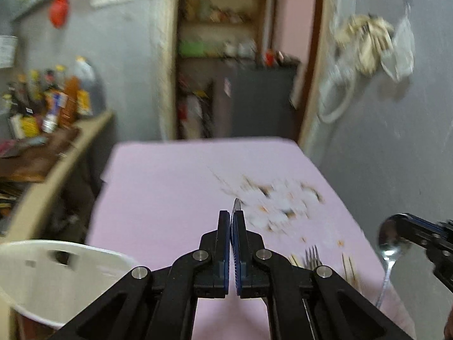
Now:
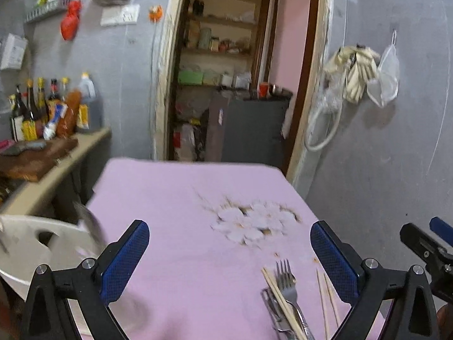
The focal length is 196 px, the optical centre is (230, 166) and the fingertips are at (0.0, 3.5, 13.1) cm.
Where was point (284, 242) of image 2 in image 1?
[309, 225]
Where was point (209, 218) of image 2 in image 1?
[231, 203]
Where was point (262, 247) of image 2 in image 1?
[288, 232]
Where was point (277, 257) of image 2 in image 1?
[303, 242]
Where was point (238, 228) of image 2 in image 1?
[261, 212]
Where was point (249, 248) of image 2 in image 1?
[275, 234]
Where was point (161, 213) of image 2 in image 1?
[180, 199]
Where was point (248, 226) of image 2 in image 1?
[271, 209]
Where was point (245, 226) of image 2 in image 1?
[268, 209]
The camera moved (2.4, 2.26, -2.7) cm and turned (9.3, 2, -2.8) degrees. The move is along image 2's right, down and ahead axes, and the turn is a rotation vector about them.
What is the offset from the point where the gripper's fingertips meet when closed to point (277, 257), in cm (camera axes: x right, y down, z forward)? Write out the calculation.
In image 1: (303, 242)
Lens distortion: noticeable, but triangulation still works here
With the camera's turn undone = (303, 242) rotated by (-9.3, -2, 2.8) degrees = (296, 284)
Shift in y = 284 - 257 = 27 px
Pixels from centre = 284 - 166 = 118 px
Depth = (focal length * move down - pixels from centre * move ahead) / shift = (196 * 2.26 - 118 * (-2.7)) / 27 = (442.96 - (-318.6)) / 27 = 761.56 / 27 = 28.2 cm
Right of the camera: about 7.5 cm
Down from the camera: about 14.4 cm
From the fingertips = (right, down, depth) - fingertips = (7.5, 14.4, 28.2) - (0.0, 3.5, 13.1) = (7.5, 10.9, 15.1) cm
Between the fingers? no
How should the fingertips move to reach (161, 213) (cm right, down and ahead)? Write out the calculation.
In image 1: (180, 199)
Lens distortion: too large to triangulate
Estimated depth: about 34.6 cm
Right of the camera: about -12.9 cm
Down from the camera: about 8.8 cm
From the fingertips = (right, down, depth) - fingertips = (-12.9, 8.8, 34.6) - (0.0, 3.5, 13.1) = (-12.9, 5.3, 21.5) cm
Between the fingers? no
